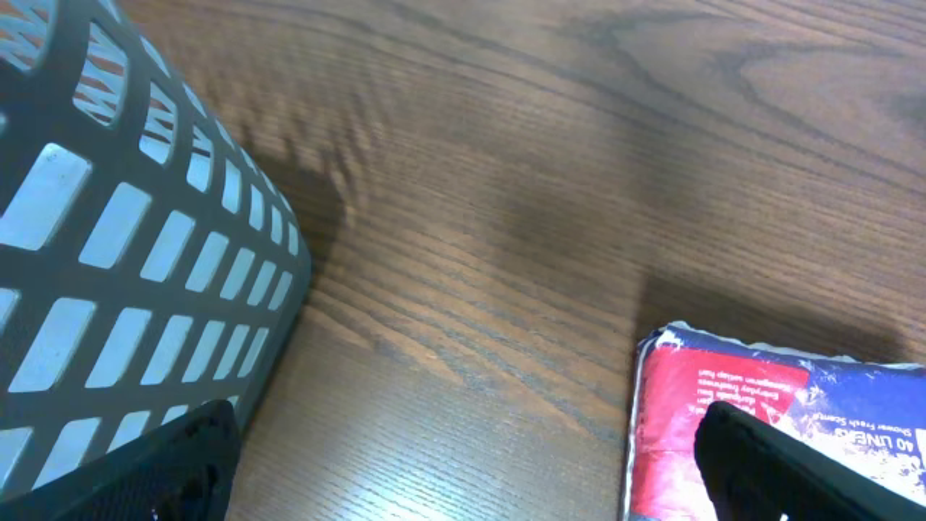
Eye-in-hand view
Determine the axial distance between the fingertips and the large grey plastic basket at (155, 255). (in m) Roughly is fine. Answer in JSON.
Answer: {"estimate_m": 0.07}
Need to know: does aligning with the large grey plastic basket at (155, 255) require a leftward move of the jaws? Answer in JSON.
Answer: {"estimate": true}
